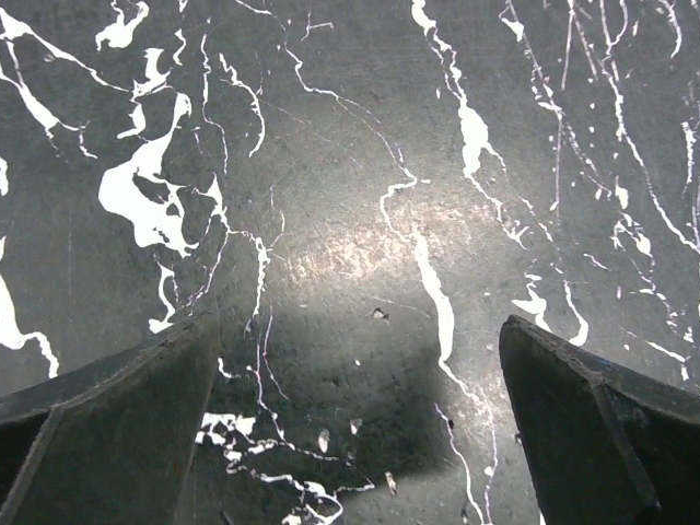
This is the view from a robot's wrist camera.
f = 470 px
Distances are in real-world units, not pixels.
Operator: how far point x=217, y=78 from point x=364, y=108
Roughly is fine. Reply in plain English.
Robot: Point x=364, y=108 lies at a distance from point x=217, y=78 of about 6cm.
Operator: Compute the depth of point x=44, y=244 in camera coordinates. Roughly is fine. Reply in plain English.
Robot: Point x=44, y=244 is at a depth of 16cm.
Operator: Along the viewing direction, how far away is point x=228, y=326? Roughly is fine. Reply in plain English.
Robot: Seen from the camera, point x=228, y=326 lies at a depth of 17cm.
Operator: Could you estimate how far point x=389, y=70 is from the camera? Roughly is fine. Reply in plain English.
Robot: The camera sees point x=389, y=70 at a depth of 19cm.
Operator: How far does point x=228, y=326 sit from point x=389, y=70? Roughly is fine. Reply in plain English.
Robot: Point x=228, y=326 lies at a distance from point x=389, y=70 of about 12cm.
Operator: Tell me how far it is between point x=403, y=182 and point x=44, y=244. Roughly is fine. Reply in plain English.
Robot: The straight-line distance between point x=403, y=182 and point x=44, y=244 is 13cm.
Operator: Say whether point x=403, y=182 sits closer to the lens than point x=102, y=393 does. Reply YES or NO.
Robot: NO
